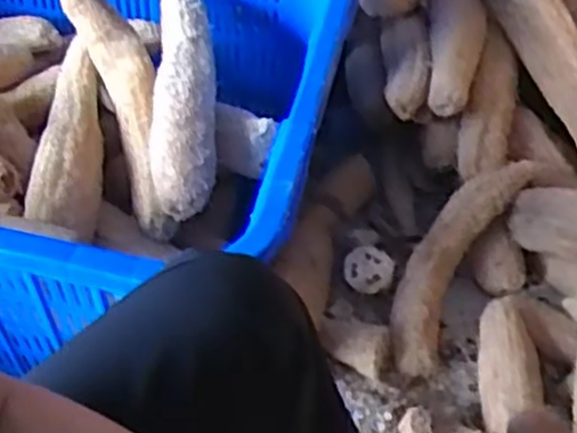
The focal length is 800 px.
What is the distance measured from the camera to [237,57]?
3.677 feet

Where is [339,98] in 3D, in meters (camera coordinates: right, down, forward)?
(0.080, -0.186, 1.257)

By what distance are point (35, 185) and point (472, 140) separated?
57.3 cm

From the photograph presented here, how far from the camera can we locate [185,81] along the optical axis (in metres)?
0.906

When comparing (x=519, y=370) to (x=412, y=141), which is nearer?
(x=519, y=370)

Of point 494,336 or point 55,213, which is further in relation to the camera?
point 494,336

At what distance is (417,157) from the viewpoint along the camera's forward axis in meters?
1.160

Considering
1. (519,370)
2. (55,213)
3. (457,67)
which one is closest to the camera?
(55,213)

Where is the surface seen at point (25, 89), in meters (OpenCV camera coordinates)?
(-0.345, -0.167, 1.030)

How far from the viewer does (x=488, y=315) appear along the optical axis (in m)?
1.030

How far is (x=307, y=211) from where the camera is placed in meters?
1.123

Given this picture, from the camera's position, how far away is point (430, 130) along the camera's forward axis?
1.134 m

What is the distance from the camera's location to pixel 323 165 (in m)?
1.183

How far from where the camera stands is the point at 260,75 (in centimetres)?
111.8

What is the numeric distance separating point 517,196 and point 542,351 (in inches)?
7.74

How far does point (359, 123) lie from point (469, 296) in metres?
0.296

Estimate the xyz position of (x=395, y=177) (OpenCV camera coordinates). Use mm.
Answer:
(156, -58, 1180)

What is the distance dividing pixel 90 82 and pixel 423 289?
1.609 ft

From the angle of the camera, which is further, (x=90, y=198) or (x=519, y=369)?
(x=519, y=369)

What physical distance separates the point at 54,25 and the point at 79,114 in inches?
9.39

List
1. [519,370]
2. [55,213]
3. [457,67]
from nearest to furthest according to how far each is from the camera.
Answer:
[55,213], [519,370], [457,67]

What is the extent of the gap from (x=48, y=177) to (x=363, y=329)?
0.419 metres

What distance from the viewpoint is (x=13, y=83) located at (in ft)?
3.395
